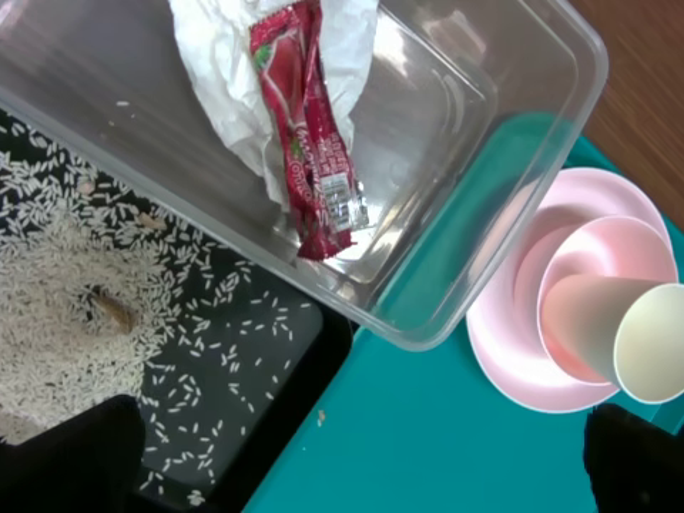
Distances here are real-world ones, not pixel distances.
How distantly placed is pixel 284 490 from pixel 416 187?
0.755ft

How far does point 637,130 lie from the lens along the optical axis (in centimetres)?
36.0

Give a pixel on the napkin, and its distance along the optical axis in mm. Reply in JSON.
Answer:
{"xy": [217, 57], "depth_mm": 248}

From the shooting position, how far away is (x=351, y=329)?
31.6 cm

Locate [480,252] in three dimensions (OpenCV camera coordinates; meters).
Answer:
(0.070, -0.002, 0.229)

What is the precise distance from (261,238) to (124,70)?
12.2 centimetres

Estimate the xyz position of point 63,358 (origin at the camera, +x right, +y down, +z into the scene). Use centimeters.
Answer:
(-16.4, 6.0, 28.0)

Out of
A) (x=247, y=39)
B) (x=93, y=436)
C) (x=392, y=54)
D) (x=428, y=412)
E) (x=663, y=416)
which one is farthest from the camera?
(x=663, y=416)

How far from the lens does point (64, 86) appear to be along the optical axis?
10.36 inches

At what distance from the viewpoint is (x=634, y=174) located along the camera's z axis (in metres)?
0.36

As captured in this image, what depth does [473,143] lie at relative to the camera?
1.030ft

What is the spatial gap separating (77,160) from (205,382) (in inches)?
6.02

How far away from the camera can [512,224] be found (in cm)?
22.4

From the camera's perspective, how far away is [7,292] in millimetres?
269

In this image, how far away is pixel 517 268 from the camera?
0.34m

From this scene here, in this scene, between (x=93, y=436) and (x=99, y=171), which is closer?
(x=93, y=436)

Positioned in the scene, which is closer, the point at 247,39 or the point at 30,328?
the point at 247,39

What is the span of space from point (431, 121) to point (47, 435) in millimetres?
286

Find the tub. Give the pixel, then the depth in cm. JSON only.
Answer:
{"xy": [480, 170], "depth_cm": 30.7}
